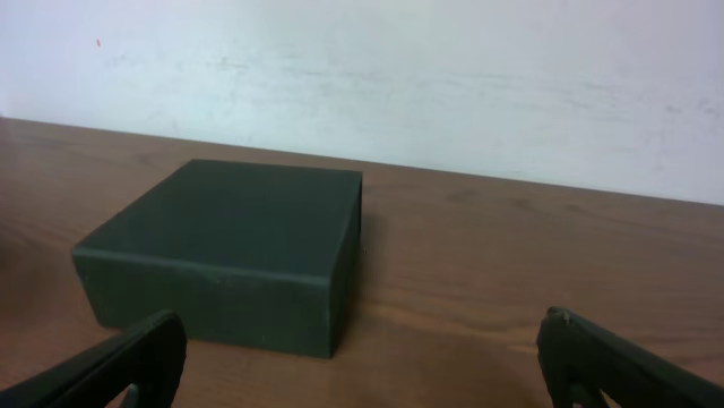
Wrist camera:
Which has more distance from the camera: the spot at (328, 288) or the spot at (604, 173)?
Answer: spot at (604, 173)
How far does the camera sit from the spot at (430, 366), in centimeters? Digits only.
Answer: 28.7
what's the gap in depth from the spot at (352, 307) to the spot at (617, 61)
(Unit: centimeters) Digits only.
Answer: 15.3
